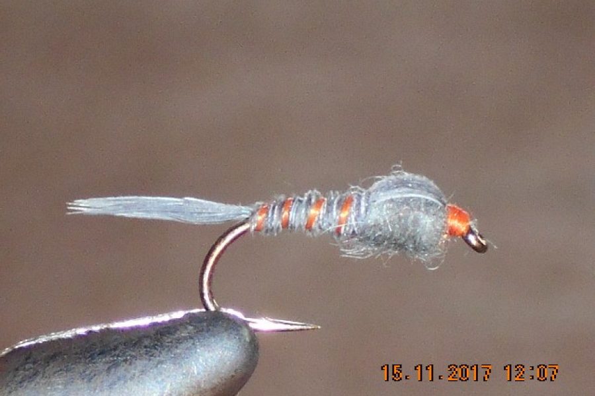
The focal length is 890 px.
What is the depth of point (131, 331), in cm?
3.1
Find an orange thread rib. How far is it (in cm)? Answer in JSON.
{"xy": [344, 214], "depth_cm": 3.5}
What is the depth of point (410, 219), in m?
0.034
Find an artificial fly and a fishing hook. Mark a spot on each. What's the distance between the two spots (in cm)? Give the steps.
Artificial fly: at (316, 214), depth: about 3.5 cm
Fishing hook: at (209, 281), depth: about 3.5 cm
Difference across the image: about 0.5 cm
Depth difference = 3.5 - 3.5 = 0.0 cm
Total distance = sqrt(difference across the image^2 + depth difference^2) = sqrt(0.5^2 + 0.0^2) = 0.5 cm
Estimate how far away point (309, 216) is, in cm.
3.5
